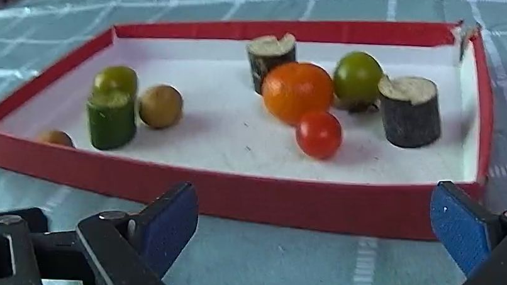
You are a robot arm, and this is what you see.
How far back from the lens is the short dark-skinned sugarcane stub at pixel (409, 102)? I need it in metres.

Depth: 0.258 m.

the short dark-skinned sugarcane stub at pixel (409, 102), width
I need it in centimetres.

Maybe 3.4 cm.

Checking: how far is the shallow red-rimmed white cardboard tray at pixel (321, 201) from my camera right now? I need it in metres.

Looks like 0.201 m.

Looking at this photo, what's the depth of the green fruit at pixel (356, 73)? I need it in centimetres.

About 30.7 cm from the camera.

